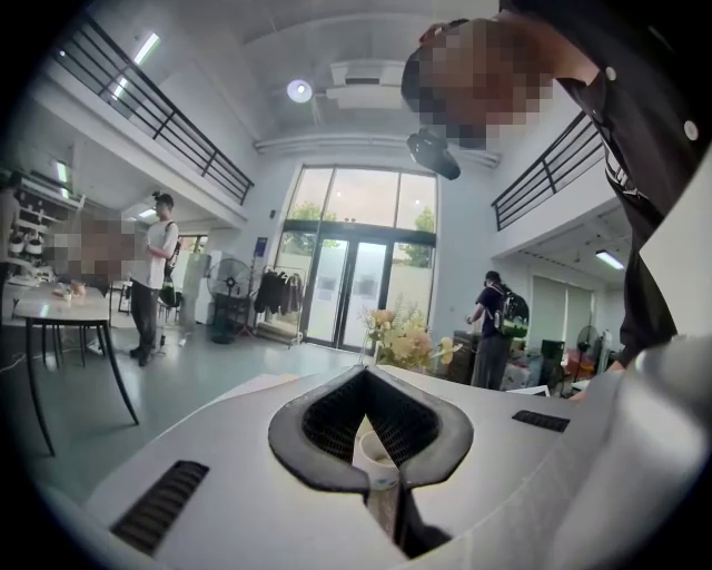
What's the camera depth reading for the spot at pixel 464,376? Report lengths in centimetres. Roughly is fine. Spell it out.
two hundred fifteen centimetres
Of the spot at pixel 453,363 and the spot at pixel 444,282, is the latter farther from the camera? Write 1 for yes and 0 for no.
1
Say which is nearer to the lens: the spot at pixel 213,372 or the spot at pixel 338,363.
the spot at pixel 213,372
